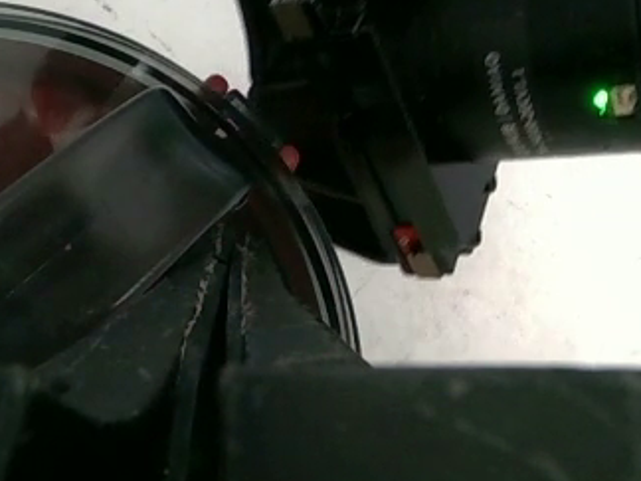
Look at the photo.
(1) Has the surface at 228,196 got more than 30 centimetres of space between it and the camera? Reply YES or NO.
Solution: NO
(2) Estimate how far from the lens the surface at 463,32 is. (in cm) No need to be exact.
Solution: 16
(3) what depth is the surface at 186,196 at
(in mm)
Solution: 122
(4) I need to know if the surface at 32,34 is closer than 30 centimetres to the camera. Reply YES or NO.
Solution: YES
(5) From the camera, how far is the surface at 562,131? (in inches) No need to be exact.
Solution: 7
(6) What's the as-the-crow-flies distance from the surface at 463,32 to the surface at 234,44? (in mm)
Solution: 234
